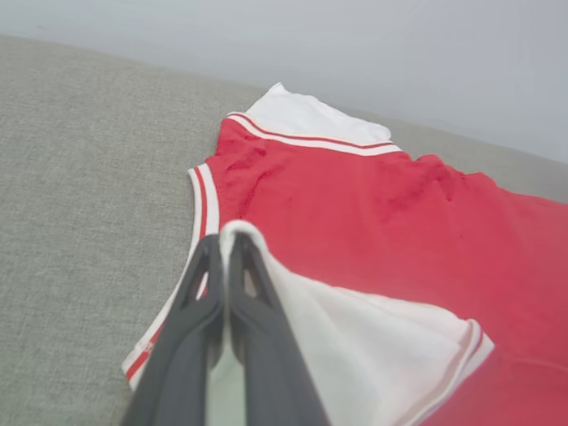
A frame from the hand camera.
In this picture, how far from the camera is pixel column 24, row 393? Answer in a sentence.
The camera sees pixel column 24, row 393 at a depth of 17.2 cm.
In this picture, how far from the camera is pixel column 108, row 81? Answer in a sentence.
The camera sees pixel column 108, row 81 at a depth of 36.2 cm.
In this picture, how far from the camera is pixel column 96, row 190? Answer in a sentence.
The camera sees pixel column 96, row 190 at a depth of 26.1 cm.
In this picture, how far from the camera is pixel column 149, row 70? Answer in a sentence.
The camera sees pixel column 149, row 70 at a depth of 40.2 cm.
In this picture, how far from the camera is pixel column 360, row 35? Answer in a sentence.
The camera sees pixel column 360, row 35 at a depth of 56.1 cm.
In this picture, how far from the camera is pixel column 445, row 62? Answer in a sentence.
The camera sees pixel column 445, row 62 at a depth of 59.7 cm.
